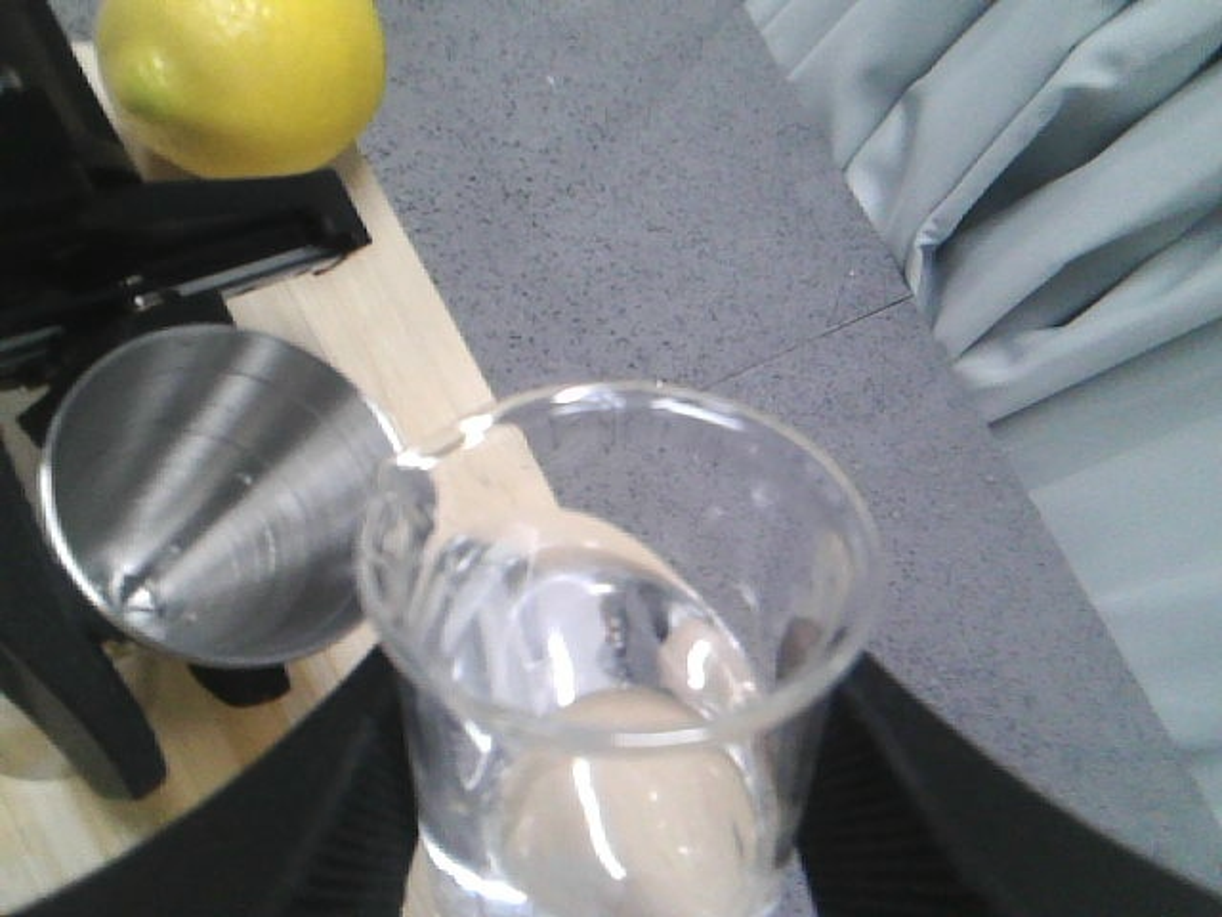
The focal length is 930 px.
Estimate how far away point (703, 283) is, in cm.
42.4
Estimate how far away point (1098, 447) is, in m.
0.532
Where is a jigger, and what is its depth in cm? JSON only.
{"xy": [214, 457], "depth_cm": 12.9}
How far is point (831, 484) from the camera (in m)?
0.104
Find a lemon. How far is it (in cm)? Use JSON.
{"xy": [231, 86], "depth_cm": 21.8}
